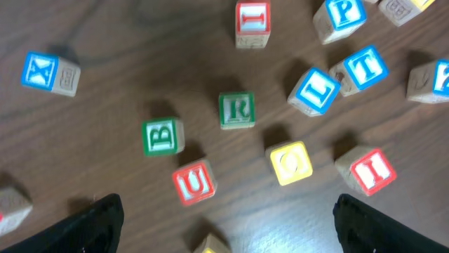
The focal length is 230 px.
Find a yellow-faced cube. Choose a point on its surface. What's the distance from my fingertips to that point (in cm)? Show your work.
Where the fingertips would meet: pixel (224, 207), depth ≈ 9.5 cm
Yellow-faced cube: pixel (287, 154), depth ≈ 19.3 cm
Forward = object depth − fingertip depth = 19.3 − 9.5 = 9.8 cm
Right of the fingertips ≈ 5.3 cm
Down from the fingertips ≈ -1.0 cm
Total distance = √(forward² + right² + down²) = √(9.8² + 5.3² + (-1.0)²) = 11.2 cm
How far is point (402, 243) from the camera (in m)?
0.06
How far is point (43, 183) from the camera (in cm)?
22.8
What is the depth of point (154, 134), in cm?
19.6
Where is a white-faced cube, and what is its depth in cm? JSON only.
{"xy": [340, 16], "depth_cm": 19.5}
